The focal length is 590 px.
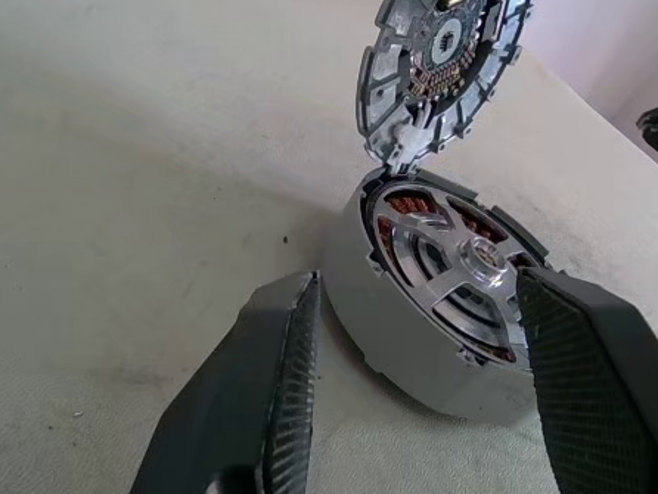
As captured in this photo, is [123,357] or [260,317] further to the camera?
[123,357]

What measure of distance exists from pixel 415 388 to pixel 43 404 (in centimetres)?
9.3

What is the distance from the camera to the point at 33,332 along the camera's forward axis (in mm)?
131

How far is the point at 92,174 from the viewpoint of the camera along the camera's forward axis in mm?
173

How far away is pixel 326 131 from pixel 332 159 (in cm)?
2.0

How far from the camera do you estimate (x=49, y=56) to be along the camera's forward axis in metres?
0.201

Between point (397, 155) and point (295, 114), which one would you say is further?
point (295, 114)

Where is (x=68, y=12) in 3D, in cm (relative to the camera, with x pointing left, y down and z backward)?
(9.9, -9.0, -22.4)

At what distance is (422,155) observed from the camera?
21.3 centimetres

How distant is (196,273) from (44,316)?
4.2cm

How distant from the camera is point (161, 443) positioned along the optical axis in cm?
7.4

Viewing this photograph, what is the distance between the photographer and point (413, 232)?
0.626 feet

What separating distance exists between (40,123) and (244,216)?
0.067 meters

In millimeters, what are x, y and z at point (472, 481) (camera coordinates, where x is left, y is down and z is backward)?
(-40, 65, -160)

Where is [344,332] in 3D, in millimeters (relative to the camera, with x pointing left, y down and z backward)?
(-5, 26, -178)

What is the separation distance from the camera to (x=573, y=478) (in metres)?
0.079

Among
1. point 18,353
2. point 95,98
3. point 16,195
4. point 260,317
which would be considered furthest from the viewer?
point 95,98

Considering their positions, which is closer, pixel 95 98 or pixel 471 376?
pixel 471 376

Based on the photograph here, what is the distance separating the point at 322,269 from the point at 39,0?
0.149 meters

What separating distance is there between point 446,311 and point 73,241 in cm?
10.2

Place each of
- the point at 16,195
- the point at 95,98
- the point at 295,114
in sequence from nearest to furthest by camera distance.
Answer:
1. the point at 16,195
2. the point at 95,98
3. the point at 295,114

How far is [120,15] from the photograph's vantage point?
0.241 metres

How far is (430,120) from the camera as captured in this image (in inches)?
8.10
